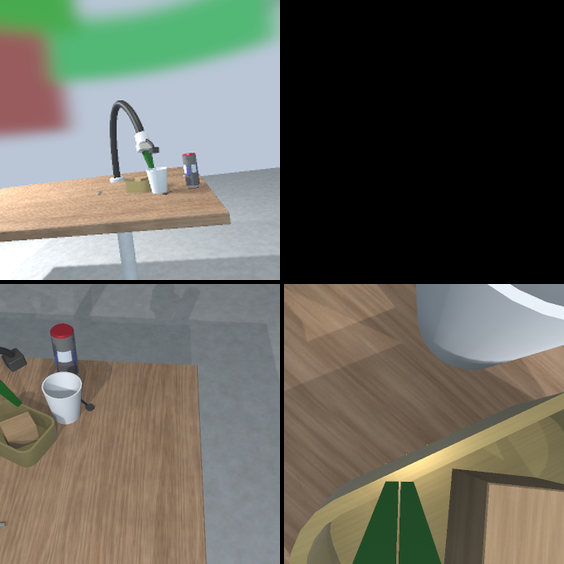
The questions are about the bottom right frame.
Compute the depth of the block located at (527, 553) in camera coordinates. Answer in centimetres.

9.9 centimetres.

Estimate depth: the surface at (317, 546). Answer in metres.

0.110 metres.

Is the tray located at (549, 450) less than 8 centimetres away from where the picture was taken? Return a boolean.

False

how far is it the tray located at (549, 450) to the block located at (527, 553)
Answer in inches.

2.8 inches.

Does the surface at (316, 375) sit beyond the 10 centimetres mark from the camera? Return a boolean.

True

